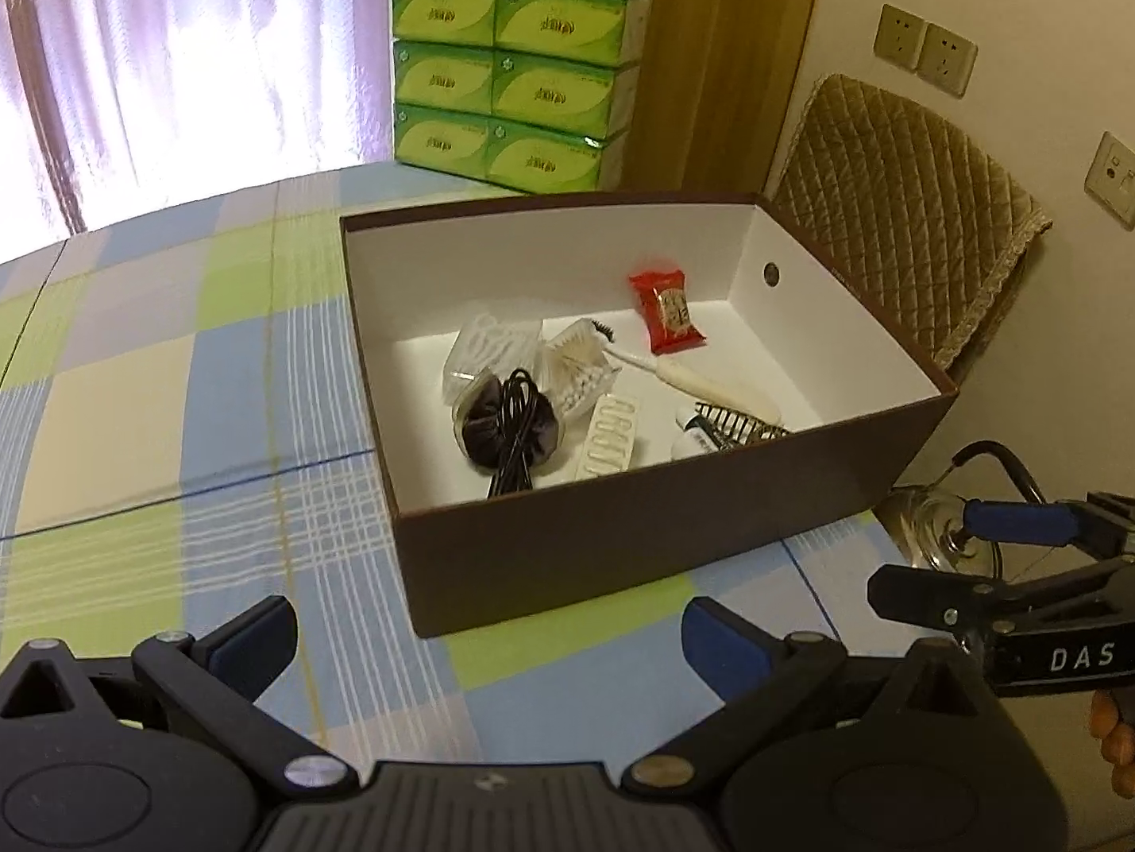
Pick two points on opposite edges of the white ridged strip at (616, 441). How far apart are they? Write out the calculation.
Actual size ≈ 2.8 cm
Edge pixels: (586, 435), (633, 445)
Apparent size = √((633 − 586)² + (445 − 435)²) = 48 px
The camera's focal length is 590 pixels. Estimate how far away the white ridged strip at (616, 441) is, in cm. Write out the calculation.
Distance = focal length × actual size ÷ apparent size = 590 × 2.8 ÷ 48 = 34.4 cm
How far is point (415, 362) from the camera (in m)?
0.422
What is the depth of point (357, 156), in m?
1.342
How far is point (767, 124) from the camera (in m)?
0.767
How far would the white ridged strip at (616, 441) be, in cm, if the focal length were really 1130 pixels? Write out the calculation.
Distance = focal length × actual size ÷ apparent size = 1130 × 2.8 ÷ 48 = 65.9 cm
